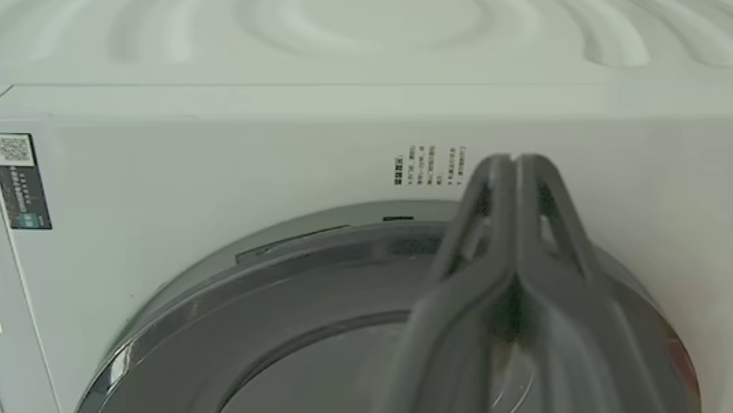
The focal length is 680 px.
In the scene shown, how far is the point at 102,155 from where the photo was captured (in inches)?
17.75

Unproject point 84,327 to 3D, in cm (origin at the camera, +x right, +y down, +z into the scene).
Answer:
(-19.3, 8.3, 51.2)

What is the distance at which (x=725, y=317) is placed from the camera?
0.476 metres

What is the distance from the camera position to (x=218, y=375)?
0.494 meters

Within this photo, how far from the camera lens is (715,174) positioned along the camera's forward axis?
42.2 centimetres

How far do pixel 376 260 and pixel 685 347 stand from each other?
0.248 meters

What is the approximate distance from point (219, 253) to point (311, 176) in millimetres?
86

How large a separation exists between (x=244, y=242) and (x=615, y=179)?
0.829ft

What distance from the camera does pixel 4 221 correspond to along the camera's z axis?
0.470 metres

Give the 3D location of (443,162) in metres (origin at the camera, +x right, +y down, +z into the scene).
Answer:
(0.050, -0.028, 0.431)

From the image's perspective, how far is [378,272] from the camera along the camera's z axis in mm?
440

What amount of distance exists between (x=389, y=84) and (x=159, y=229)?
18.1cm

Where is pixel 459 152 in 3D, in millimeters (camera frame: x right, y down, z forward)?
(60, -35, 427)

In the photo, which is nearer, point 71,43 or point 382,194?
point 382,194

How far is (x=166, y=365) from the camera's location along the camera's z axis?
18.58 inches

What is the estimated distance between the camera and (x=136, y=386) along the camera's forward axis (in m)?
0.471

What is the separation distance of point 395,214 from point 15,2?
0.428m

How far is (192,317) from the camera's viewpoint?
1.481 feet

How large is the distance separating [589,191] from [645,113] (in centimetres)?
6.4

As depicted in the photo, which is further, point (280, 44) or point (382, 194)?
point (280, 44)
